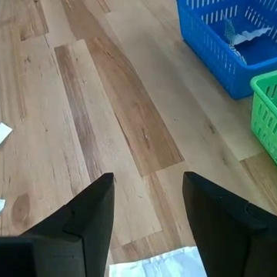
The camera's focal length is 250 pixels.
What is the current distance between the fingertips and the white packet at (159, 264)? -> 4.2 inches
